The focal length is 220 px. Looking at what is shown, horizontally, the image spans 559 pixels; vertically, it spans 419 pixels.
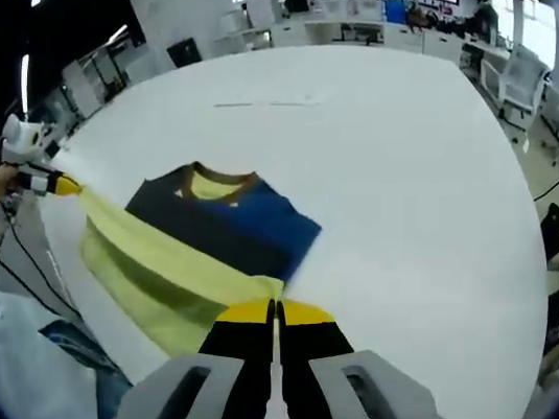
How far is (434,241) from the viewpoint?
208 mm

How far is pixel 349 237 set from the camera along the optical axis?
238 millimetres

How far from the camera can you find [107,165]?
50.9 centimetres

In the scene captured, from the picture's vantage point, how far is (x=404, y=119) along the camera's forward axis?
1.144 feet

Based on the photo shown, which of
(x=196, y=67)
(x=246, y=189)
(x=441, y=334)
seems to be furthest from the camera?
(x=196, y=67)

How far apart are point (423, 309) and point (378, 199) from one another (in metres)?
0.146

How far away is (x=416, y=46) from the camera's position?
4.283 ft

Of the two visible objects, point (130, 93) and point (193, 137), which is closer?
point (193, 137)

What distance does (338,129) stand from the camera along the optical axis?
0.362 meters

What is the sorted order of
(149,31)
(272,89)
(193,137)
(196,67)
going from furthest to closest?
(149,31), (196,67), (272,89), (193,137)

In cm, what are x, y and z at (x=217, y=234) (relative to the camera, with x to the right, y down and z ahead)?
(-7.7, 3.2, 27.0)

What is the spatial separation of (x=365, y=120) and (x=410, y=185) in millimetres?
169

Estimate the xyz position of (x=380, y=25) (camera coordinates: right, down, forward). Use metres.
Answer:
(0.955, -1.695, 1.354)

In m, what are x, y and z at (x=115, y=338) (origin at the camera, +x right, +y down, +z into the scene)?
(-0.225, 0.181, 0.204)

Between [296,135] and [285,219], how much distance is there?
0.594 ft

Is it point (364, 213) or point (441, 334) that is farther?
point (364, 213)

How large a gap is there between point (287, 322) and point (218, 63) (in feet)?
3.842

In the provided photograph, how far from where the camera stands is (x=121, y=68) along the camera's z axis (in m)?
3.957

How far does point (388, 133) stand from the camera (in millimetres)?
333

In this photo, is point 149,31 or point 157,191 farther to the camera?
point 149,31

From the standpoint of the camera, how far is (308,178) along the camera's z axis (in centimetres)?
30.5

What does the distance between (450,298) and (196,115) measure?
0.640m

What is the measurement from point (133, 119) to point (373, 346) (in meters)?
0.997
